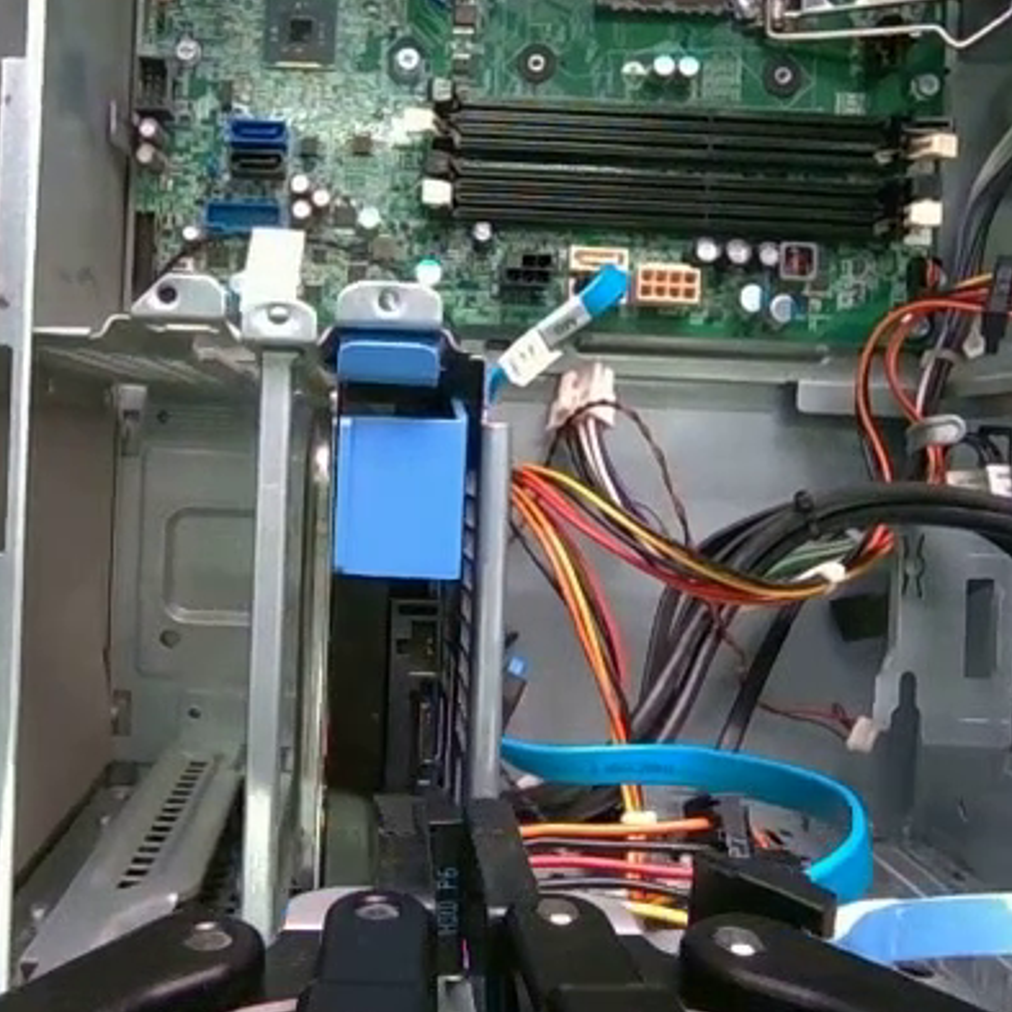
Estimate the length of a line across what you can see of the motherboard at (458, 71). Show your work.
True size ≈ 24.2 cm
Opposite edges: (139, 65), (940, 82)
Size in pixels = √((940 − 139)² + (82 − 65)²) = 801 px
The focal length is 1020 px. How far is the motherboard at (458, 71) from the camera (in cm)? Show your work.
Distance = focal length × true size / size in pixels = 1020 × 24.2 / 801 = 30.8 cm
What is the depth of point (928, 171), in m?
0.301
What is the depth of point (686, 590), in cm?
25.0
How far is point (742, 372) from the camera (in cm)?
31.9
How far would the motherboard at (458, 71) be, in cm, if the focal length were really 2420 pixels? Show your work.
Distance = focal length × true size / size in pixels = 2420 × 24.2 / 801 = 73.1 cm
